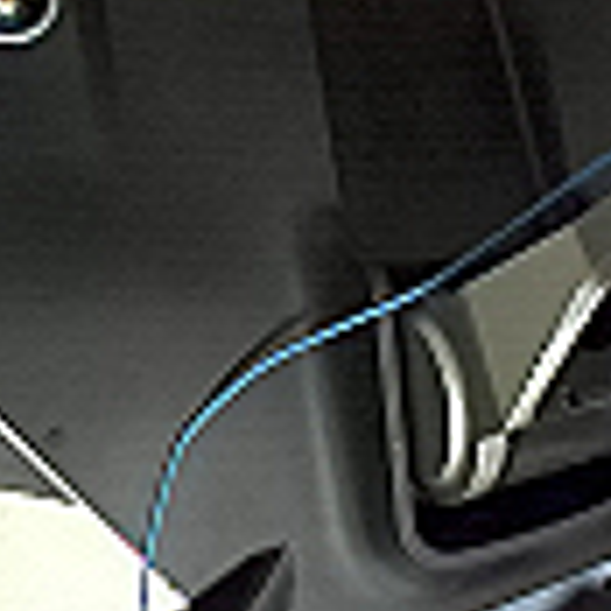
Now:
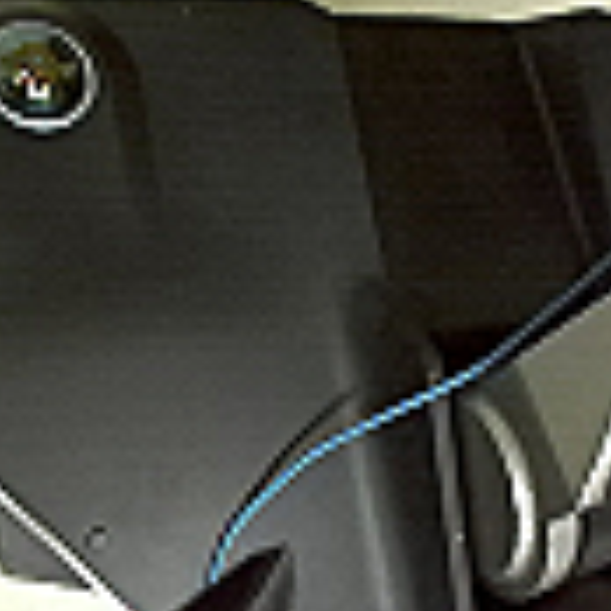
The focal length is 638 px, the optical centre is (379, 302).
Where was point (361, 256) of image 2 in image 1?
[318, 181]
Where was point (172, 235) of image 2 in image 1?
[132, 152]
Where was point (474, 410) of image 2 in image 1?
[417, 328]
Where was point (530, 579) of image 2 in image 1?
[464, 480]
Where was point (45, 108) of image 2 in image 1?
[9, 23]
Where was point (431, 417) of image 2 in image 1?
[377, 333]
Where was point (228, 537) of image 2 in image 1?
[182, 439]
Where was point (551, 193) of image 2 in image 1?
[511, 136]
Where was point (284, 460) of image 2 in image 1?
[238, 370]
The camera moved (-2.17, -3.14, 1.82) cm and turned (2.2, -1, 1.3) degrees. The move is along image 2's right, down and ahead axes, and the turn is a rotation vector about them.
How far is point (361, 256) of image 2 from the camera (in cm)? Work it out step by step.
In image 1: (318, 181)
Lens distortion: small
Without the rotation = (318, 181) rotated by (-2.2, 1, -1.3) degrees = (327, 208)
Parallax in y = 208 - 256 = -48 px
Pixels from centre = 208 - 302 = -94 px
Depth = (focal length * move down - pixels from centre * move ahead) / parallax = (638 * (-3.14) - (-94) * 1.82) / (-48) = (-2003.32 - (-171.08)) / (-48) = -1832.24 / (-48) = 38.2 cm
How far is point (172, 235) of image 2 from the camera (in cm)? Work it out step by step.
In image 1: (132, 152)
Lens distortion: small
Without the rotation = (132, 152) rotated by (-2.2, 1, -1.3) degrees = (144, 184)
Parallax in y = 184 - 235 = -51 px
Pixels from centre = 184 - 302 = -118 px
Depth = (focal length * move down - pixels from centre * move ahead) / parallax = (638 * (-3.14) - (-118) * 1.82) / (-51) = (-2003.32 - (-214.76)) / (-51) = -1788.56 / (-51) = 35.1 cm
